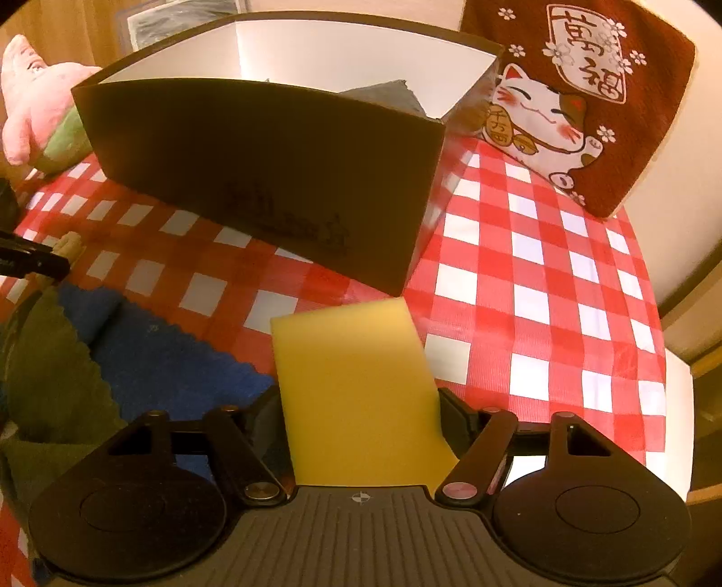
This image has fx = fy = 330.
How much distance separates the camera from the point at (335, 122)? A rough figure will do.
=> 5 inches
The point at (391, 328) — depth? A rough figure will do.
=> 6 inches
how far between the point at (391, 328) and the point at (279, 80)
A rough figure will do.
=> 16 inches
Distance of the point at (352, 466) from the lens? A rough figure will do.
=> 5 inches
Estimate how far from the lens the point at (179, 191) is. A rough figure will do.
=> 9 inches
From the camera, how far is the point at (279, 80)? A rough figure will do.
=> 14 inches
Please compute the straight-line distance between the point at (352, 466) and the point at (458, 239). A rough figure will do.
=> 7 inches
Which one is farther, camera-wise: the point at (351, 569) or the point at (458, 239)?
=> The point at (458, 239)
